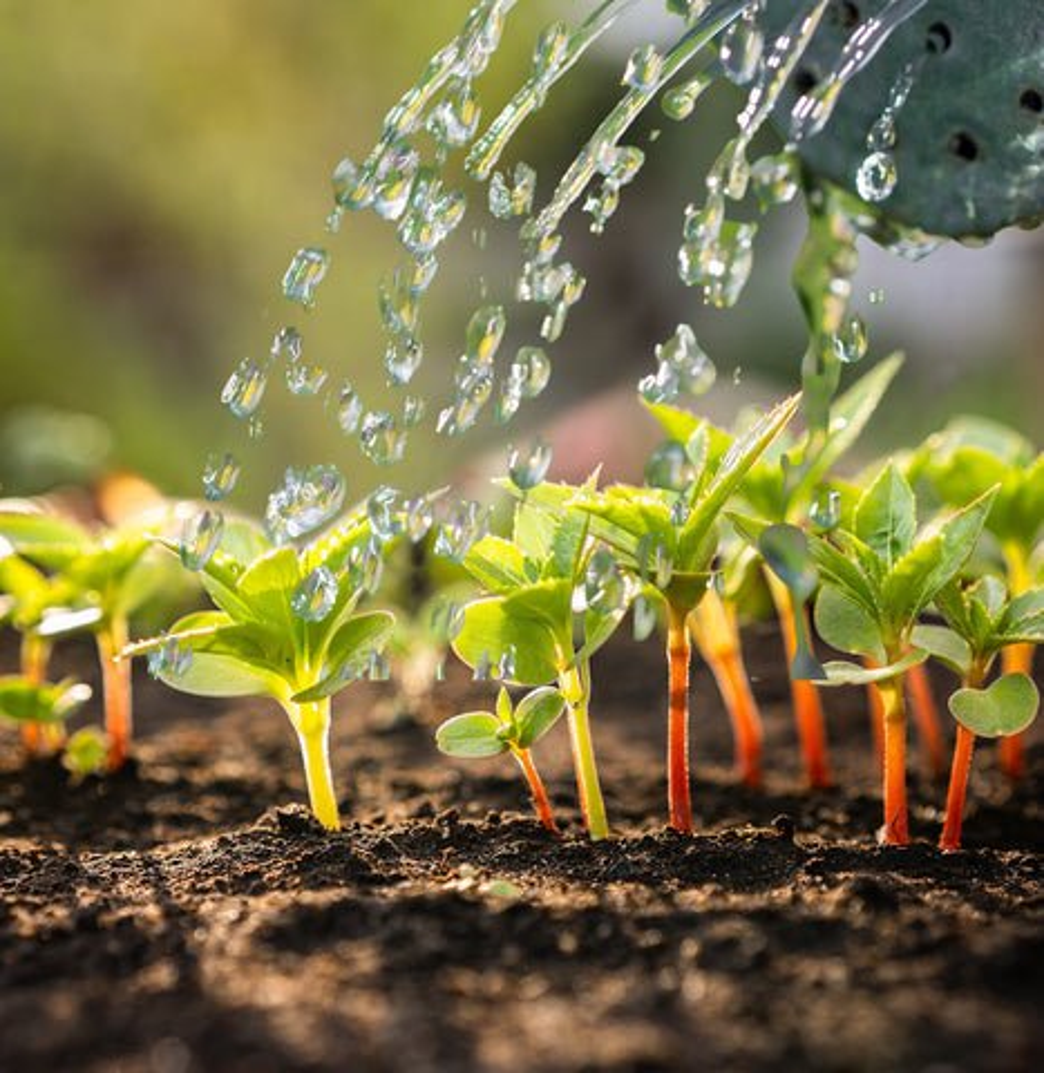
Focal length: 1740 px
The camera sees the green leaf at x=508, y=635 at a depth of 12 inches.
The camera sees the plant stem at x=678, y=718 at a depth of 12 inches.
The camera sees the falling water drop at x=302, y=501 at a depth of 12 inches.
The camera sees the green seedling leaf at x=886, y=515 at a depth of 12 inches.
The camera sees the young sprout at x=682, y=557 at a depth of 12 inches.
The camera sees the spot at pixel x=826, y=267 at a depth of 11 inches.
